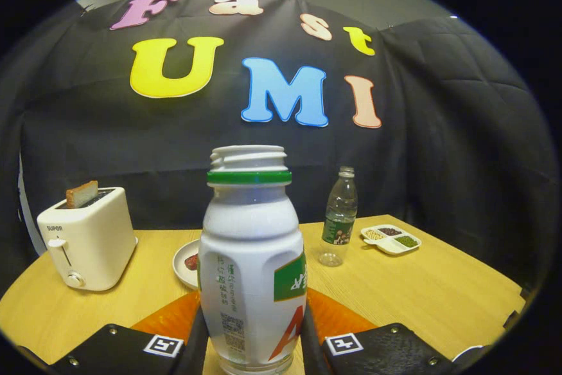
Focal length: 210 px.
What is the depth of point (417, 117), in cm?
77.2
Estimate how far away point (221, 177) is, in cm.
8.3
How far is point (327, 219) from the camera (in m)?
0.392
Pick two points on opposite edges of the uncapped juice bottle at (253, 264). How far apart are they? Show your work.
True size ~ 4.9 cm
Endpoints: (198, 264), (306, 264)
Size in the image = 306 - 198 = 108 px
